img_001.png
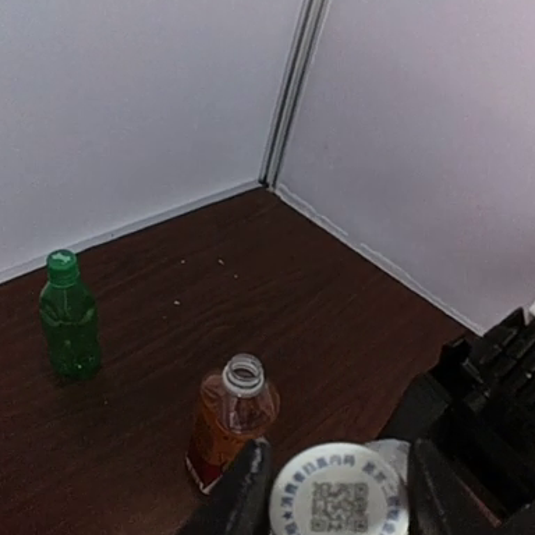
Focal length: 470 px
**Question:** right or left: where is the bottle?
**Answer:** left

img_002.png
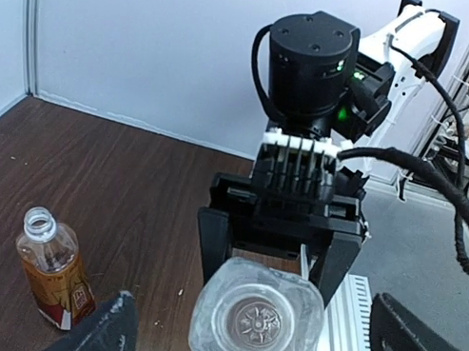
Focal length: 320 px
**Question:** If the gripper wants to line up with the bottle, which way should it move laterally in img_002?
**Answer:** left

